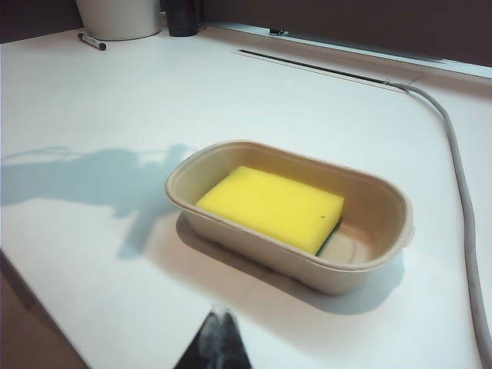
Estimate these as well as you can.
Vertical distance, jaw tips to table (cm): 12
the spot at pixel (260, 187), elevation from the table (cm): 3
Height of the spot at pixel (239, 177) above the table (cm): 3
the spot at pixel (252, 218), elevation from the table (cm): 3
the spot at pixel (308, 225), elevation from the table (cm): 3
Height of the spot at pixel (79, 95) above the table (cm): 0
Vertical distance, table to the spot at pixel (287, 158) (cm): 4
